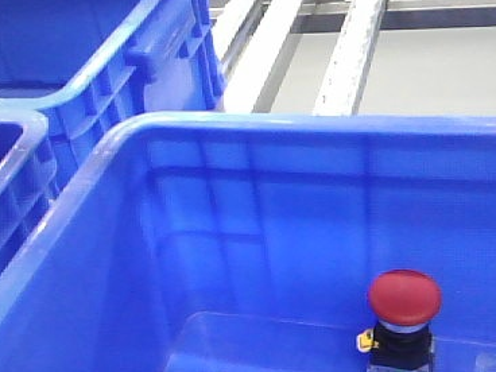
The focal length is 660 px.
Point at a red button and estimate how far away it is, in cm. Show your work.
Location: (405, 297)
Opposite edges: (368, 297), (441, 297)
Span in the image = 441 − 368 = 73 px
Actual span ≈ 3.6 cm
Depth = focal length × actual span ÷ span in the image = 660 × 3.6 ÷ 73 = 32.5 cm
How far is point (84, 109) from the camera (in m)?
0.417
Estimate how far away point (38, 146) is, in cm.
37.5
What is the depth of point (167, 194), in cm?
39.0
